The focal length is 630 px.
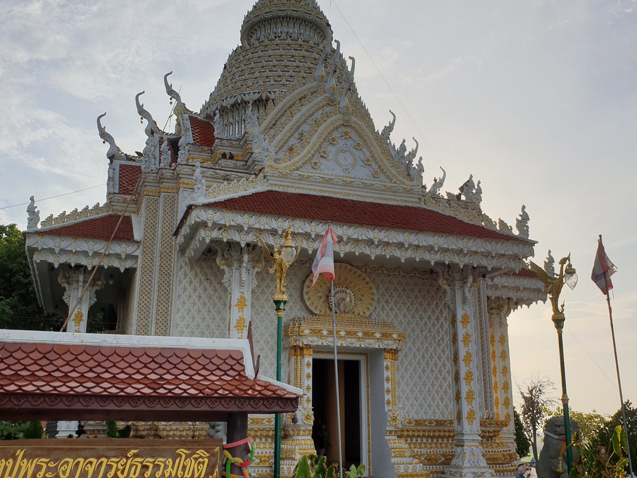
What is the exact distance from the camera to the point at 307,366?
13.3 m

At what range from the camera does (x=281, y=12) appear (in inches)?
856

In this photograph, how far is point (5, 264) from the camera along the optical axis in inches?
1047

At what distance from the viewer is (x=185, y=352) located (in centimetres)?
649

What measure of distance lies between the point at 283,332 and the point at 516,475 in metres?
6.40

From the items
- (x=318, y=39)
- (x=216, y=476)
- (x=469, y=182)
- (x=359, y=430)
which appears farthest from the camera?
(x=318, y=39)

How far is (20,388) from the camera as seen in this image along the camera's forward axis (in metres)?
5.51

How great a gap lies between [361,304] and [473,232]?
3.00 metres

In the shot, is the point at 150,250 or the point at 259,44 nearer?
the point at 150,250

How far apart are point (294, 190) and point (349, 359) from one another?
13.6 feet

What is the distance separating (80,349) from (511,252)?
1001cm

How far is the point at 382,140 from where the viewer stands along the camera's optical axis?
16.5 metres

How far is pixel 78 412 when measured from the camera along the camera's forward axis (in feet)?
21.0

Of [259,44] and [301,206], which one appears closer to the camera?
[301,206]

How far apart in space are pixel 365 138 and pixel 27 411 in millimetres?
11617

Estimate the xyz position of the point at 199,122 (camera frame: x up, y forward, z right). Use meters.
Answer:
(3.44, 18.69, -3.54)

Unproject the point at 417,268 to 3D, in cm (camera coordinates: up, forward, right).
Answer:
(-71, 1528, 239)

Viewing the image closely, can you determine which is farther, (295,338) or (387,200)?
(387,200)

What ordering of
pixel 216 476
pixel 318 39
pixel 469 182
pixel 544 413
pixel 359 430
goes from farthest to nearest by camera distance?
pixel 544 413 → pixel 318 39 → pixel 469 182 → pixel 359 430 → pixel 216 476

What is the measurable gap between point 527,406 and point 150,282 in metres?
28.2

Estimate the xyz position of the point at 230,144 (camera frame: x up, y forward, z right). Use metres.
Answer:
(2.48, 16.52, -2.30)

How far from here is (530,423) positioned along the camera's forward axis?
35.2 meters

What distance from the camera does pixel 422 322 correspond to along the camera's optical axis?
15.0 m
